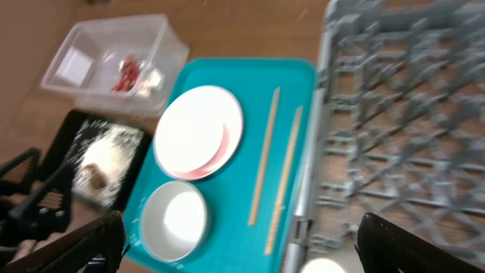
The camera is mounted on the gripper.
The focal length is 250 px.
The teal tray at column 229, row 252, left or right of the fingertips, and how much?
It's 1.7 cm to the left.
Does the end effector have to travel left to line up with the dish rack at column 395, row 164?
No.
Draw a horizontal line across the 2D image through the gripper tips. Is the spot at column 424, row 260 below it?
Yes.
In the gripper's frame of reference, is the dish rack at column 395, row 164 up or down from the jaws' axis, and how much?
The TCP, moving up or down in the gripper's frame to center on the dish rack at column 395, row 164, needs to go 10.1 cm down.
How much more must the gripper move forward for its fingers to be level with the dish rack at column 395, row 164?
It's 21.4 cm.
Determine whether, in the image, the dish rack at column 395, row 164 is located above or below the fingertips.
In the image, the dish rack at column 395, row 164 is above the fingertips.
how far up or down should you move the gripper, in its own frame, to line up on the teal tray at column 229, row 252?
Approximately 25.1 cm down.
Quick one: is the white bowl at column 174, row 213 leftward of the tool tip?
Yes.
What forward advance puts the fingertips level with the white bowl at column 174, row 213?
Close to 26.6 cm.
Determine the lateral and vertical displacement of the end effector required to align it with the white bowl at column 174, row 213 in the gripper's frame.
Move the gripper 11.8 cm to the left and 23.5 cm down.
